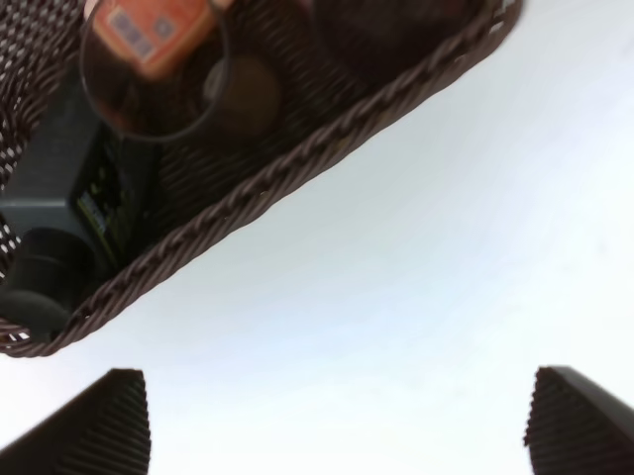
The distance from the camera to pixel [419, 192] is 0.352 metres.
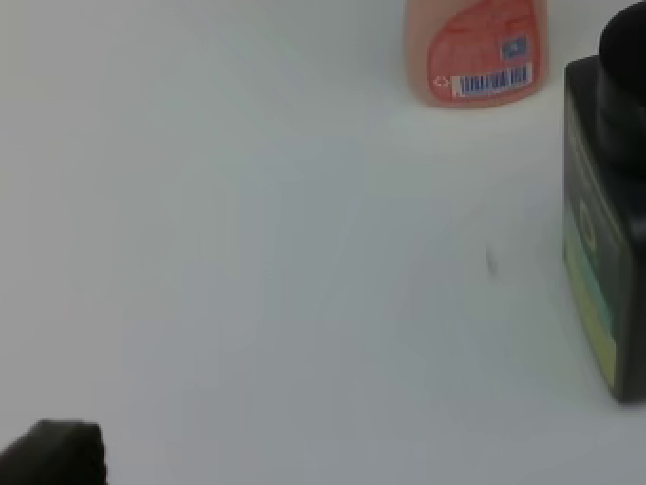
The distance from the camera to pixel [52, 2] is 0.507 metres.
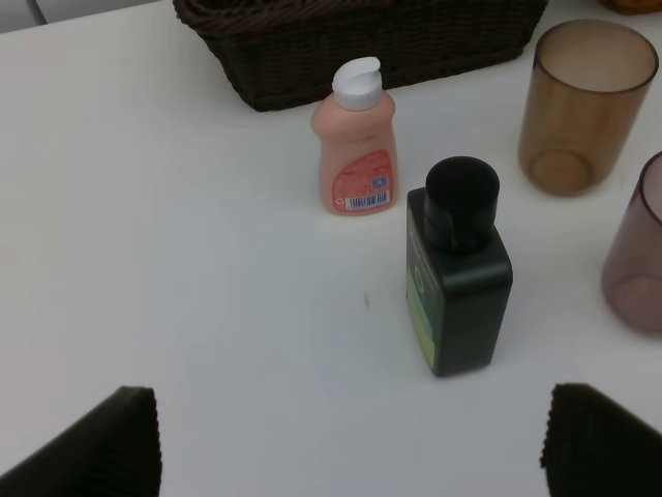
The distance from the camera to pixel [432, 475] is 0.346 metres.
